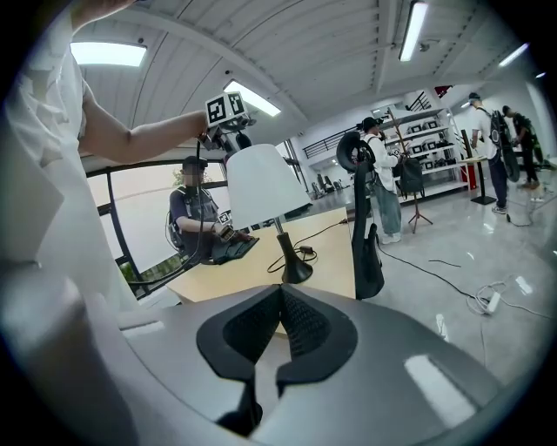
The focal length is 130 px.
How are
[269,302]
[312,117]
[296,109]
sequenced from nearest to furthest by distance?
1. [269,302]
2. [296,109]
3. [312,117]

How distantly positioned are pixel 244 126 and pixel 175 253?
102.78 inches

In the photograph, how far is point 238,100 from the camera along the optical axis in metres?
0.263

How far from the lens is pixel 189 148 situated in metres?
2.182

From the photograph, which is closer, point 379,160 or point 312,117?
point 379,160

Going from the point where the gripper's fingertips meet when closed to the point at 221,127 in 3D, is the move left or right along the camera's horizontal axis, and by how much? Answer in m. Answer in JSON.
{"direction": "left", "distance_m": 0.140}

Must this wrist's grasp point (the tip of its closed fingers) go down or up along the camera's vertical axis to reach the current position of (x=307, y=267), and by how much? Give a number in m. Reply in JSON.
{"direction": "down", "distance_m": 0.086}

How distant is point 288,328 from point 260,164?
26.7cm

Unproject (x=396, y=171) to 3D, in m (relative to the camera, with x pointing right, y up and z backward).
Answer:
(2.537, 1.045, -2.212)

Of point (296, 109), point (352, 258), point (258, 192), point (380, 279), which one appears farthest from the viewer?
point (296, 109)

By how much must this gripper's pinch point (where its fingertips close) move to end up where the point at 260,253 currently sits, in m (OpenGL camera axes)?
(-0.093, -0.126, -0.552)

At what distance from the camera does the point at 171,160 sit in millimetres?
2130

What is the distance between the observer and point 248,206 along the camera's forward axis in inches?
9.96

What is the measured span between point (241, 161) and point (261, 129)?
3.453 metres

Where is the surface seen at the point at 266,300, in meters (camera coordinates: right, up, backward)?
(-0.009, -0.058, -0.085)

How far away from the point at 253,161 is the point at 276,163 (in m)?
0.048

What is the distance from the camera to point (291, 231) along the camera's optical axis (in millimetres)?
872

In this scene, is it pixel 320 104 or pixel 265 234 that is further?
pixel 320 104

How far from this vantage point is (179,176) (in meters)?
2.276

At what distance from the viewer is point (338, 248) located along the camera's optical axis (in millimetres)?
430

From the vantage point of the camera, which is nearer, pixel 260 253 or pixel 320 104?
pixel 260 253

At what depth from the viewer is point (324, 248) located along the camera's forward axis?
469 mm

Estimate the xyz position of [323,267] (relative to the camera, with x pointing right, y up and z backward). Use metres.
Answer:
(0.126, -0.142, -0.360)

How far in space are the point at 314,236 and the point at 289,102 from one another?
2.714 meters

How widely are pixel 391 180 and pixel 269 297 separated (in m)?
1.792

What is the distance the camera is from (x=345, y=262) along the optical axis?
0.339 m

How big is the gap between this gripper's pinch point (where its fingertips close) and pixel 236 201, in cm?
20.8
